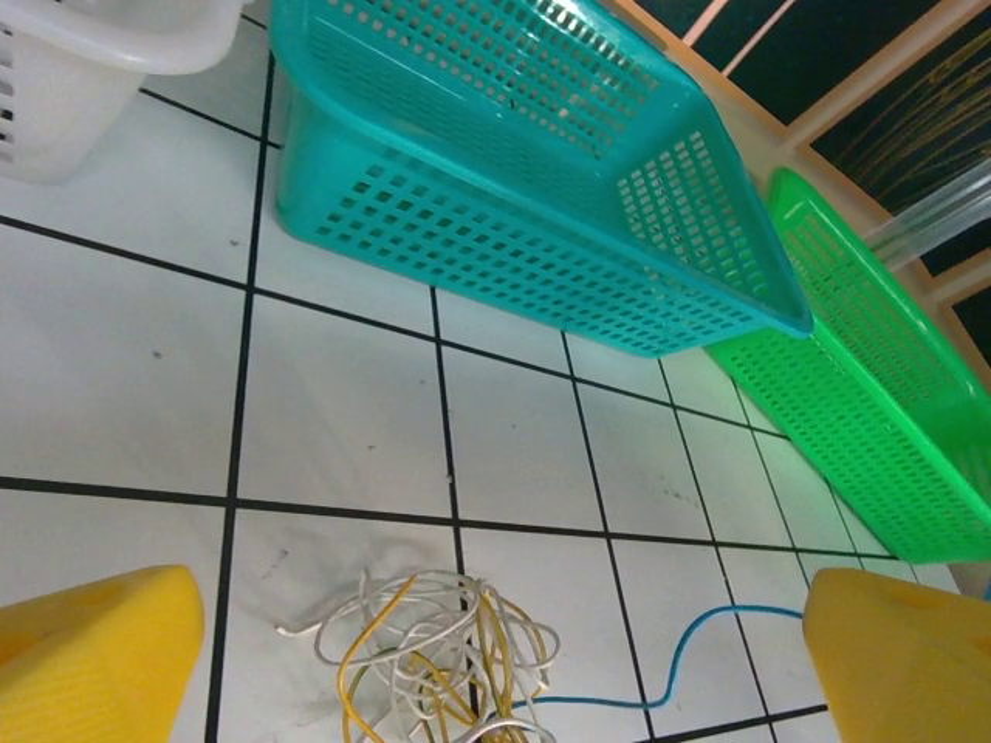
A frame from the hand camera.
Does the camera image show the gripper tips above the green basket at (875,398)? No.
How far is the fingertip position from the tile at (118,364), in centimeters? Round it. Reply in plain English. The separation between the fingertips and the tile at (118,364) measures 19 centimeters.
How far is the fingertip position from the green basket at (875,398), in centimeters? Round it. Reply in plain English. The separation between the fingertips and the green basket at (875,398) measures 44 centimeters.
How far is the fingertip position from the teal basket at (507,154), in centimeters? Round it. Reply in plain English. The separation between the fingertips and the teal basket at (507,154) measures 42 centimeters.
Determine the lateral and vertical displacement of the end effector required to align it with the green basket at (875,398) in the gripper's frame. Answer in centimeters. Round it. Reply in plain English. To line the gripper up with the green basket at (875,398) in its own frame, it should move 27 centimeters to the right and 14 centimeters down.
